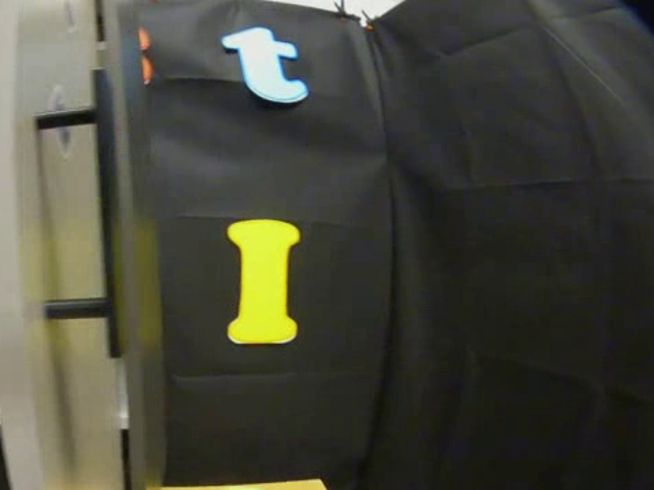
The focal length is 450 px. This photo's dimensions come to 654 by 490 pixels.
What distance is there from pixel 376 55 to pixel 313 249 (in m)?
0.717

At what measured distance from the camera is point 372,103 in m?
1.173

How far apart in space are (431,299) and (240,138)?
60.3 cm

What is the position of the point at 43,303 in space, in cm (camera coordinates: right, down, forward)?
(-11.7, 2.6, 15.3)

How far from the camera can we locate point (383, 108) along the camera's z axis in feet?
3.886

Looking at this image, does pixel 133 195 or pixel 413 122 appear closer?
pixel 133 195

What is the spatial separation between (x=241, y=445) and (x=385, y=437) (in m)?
0.384

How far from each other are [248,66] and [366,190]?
455mm

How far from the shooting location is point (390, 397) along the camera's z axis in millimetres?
1060

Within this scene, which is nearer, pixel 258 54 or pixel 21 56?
pixel 21 56

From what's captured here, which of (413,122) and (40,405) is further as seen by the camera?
(413,122)

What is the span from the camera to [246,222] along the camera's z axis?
969mm

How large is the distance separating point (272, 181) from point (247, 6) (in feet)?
2.107

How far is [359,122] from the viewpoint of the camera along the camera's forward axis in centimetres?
114.3

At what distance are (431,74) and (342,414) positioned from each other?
998 millimetres

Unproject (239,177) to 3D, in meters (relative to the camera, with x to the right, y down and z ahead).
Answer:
(-0.190, -0.175, 0.981)

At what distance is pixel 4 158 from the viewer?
0.430 ft

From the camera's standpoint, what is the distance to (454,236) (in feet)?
3.291

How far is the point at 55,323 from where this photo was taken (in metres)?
0.169

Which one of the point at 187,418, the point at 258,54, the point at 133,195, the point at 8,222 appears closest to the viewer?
the point at 8,222

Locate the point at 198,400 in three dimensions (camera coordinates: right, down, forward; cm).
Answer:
(-26.9, 38.7, 87.4)

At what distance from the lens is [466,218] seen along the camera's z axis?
983 millimetres

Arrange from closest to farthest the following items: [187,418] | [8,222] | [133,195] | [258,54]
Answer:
[8,222]
[133,195]
[187,418]
[258,54]
